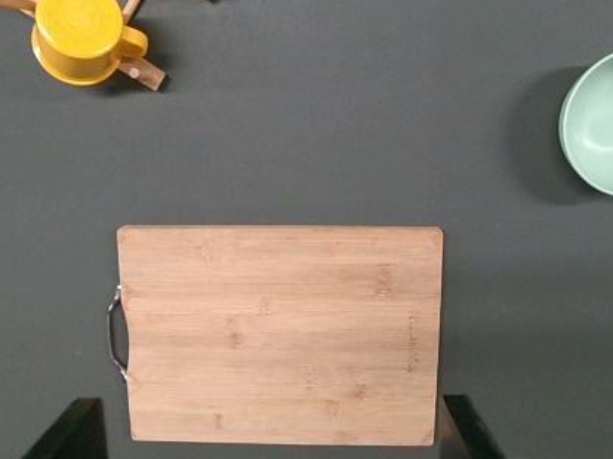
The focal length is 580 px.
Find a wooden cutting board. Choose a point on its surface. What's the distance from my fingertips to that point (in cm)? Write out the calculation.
Where the fingertips would meet: pixel (275, 433), depth: about 16.4 cm
Wooden cutting board: pixel (274, 335), depth: about 59.9 cm
Ahead = object depth - fingertip depth = 59.9 - 16.4 = 43.5 cm
Right of the fingertips: about -2.8 cm
Down from the fingertips: about 6.2 cm
Total distance = sqrt(ahead^2 + right^2 + down^2) = sqrt(43.5^2 + (-2.8)^2 + 6.2^2) = 44.0 cm
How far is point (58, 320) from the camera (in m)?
0.616
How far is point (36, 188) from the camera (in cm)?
59.2
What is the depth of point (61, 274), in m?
0.607
